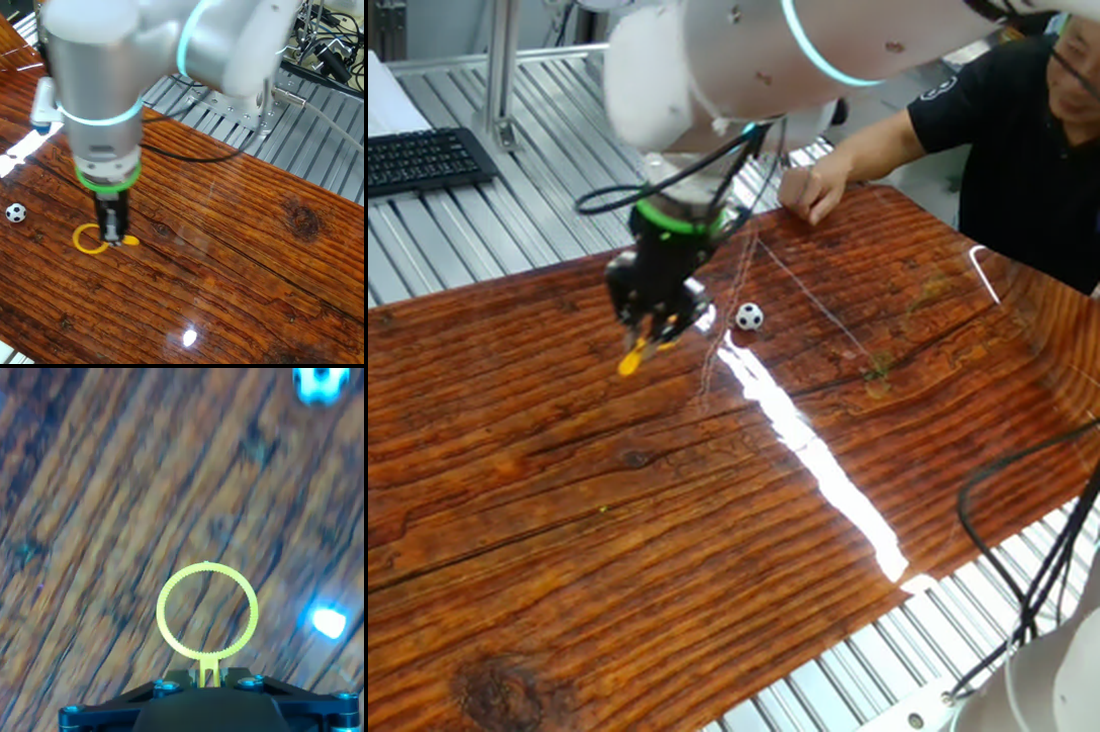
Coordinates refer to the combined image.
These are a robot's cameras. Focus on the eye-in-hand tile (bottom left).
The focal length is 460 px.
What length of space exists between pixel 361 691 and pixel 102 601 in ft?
0.65

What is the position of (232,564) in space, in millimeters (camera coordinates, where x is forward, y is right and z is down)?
(321, 35, 10)

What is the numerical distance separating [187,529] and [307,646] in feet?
0.40

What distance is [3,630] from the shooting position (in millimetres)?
333

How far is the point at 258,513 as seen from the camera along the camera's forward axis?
1.041 ft

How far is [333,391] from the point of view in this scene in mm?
281

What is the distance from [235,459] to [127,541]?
94 mm

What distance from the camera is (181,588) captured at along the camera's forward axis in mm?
327

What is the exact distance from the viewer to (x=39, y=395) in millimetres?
321

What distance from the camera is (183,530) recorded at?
1.052 feet

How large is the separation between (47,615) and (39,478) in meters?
0.10

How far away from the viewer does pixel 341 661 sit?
32.3 centimetres

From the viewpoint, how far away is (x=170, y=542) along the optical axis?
322 millimetres

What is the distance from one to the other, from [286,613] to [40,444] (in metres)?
0.21

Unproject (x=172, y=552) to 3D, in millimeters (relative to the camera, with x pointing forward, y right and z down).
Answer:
(322, -7, 2)

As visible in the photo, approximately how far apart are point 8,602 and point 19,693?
0.219 feet

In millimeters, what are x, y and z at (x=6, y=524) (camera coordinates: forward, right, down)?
(328, -122, -18)

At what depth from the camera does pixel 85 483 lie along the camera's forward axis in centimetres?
32.3
